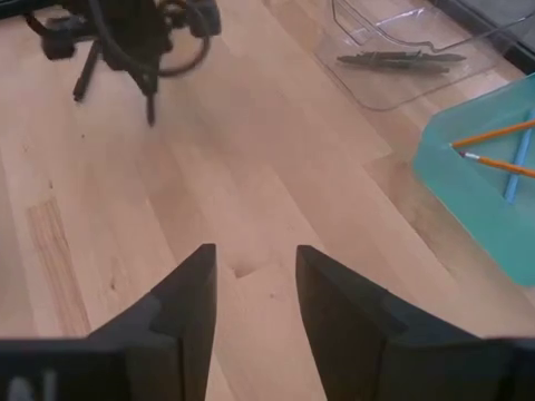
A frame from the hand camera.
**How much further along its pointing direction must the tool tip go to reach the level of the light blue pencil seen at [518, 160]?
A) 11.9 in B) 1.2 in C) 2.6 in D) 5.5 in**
A

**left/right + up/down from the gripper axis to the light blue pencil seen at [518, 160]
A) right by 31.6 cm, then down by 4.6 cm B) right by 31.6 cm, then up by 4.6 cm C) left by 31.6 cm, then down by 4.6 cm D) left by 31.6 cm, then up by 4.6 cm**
A

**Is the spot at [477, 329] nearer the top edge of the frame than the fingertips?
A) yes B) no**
B

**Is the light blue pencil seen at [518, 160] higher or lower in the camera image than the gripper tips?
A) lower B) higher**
B

